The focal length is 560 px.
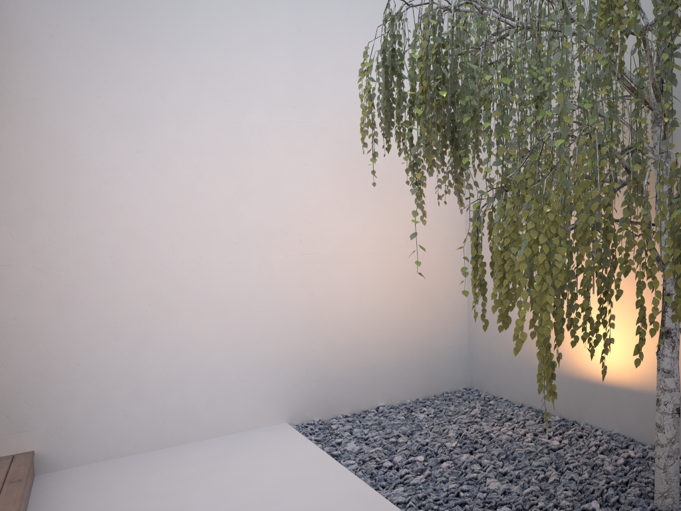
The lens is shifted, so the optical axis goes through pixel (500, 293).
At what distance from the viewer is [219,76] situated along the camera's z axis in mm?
3425

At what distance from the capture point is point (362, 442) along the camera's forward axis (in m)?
3.40

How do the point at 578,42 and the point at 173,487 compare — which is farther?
the point at 173,487

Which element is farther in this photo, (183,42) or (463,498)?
(183,42)

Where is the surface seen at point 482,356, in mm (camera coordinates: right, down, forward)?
(-114, 502, 4462)

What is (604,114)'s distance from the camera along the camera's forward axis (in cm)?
139

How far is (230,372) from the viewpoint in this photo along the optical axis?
3.54m

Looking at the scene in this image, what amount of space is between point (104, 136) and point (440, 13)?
2306 millimetres

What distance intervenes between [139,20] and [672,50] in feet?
10.4

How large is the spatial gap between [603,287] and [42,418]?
3.15m

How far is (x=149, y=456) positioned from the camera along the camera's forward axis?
3.21 m

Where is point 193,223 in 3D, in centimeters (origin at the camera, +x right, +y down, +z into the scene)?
(-185, -42, 338)

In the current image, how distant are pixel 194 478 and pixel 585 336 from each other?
7.72 ft

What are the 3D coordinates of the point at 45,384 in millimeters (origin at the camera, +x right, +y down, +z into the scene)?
(-2416, 487, 2998)

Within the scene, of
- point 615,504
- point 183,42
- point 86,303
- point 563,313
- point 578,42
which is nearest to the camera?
point 578,42

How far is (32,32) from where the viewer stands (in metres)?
2.90

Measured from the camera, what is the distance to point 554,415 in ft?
12.5

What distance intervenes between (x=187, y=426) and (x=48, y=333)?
0.90m

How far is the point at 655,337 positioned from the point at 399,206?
215cm

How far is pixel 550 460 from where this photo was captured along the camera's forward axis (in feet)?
9.84

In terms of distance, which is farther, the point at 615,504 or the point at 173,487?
the point at 173,487

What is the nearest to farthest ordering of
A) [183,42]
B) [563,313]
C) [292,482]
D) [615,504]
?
[563,313] → [615,504] → [292,482] → [183,42]

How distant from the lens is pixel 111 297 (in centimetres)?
315
